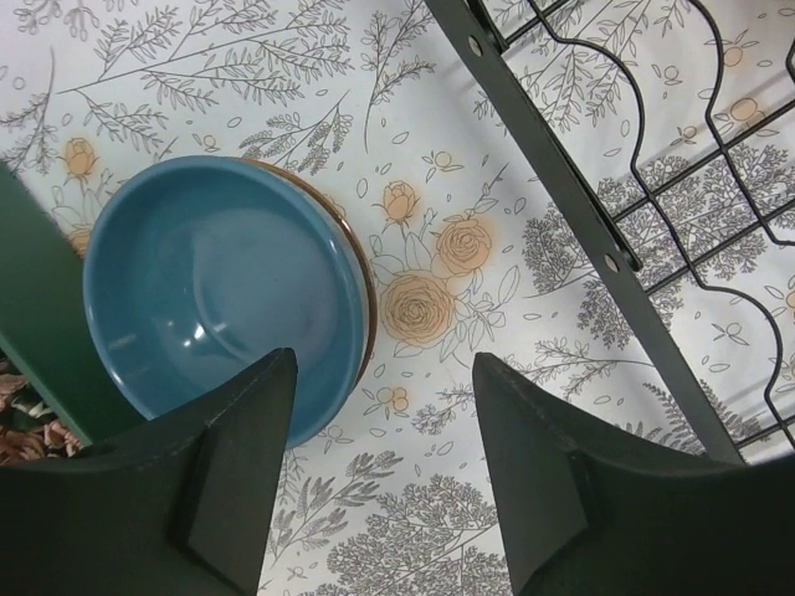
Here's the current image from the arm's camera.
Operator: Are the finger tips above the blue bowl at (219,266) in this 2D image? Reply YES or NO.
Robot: NO.
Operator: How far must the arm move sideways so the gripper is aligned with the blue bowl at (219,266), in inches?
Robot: For the blue bowl at (219,266): 2.8 inches left.
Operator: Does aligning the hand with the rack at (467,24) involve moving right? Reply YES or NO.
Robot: YES
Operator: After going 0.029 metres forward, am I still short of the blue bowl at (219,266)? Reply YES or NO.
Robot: YES
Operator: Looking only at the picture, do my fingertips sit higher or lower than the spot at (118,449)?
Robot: In the picture, the fingertips appear higher than the spot at (118,449).
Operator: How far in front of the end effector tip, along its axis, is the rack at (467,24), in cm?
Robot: 10.4 centimetres ahead.
